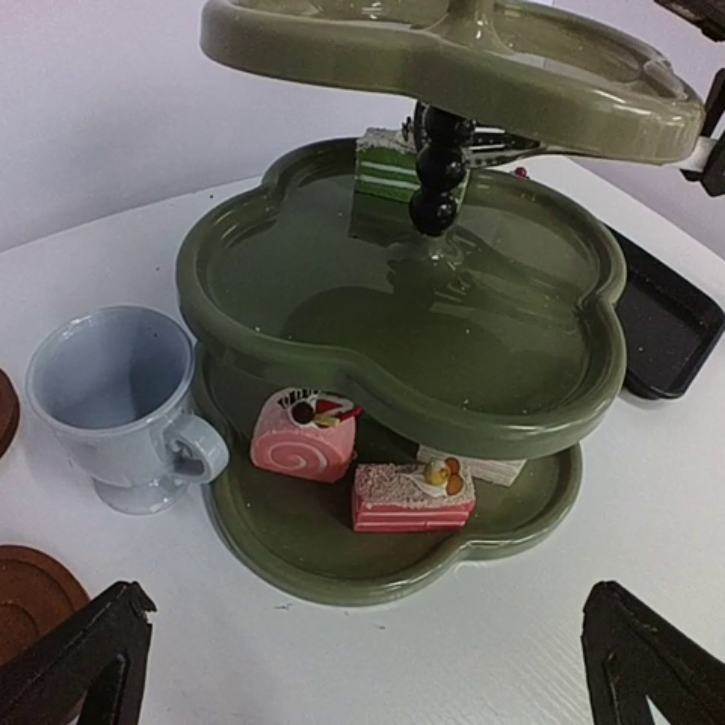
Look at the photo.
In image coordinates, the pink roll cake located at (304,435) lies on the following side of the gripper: left.
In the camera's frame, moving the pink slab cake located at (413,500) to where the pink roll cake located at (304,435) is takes 0.06 meters left, 0.03 meters up and 0.01 meters forward.
